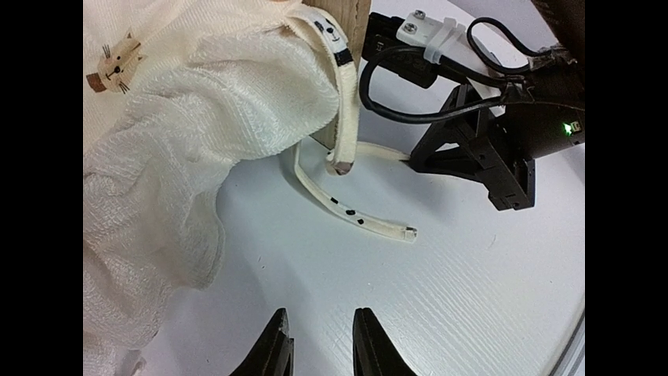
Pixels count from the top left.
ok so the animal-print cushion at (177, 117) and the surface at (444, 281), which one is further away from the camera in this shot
The surface at (444, 281) lies farther out.

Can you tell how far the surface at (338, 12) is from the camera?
Looks like 12.1 cm.

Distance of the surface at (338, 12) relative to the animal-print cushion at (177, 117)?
Around 9.6 cm.

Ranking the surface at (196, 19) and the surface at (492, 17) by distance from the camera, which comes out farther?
The surface at (492, 17), it's more distant.

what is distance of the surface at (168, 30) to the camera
8.7 cm from the camera.

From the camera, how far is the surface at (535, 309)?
Roughly 17.3 cm from the viewpoint.

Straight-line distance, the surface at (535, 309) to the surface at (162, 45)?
About 32.4 cm apart.

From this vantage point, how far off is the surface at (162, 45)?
Around 8.8 cm.

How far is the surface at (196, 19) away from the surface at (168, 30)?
Around 1.3 cm, point to point.

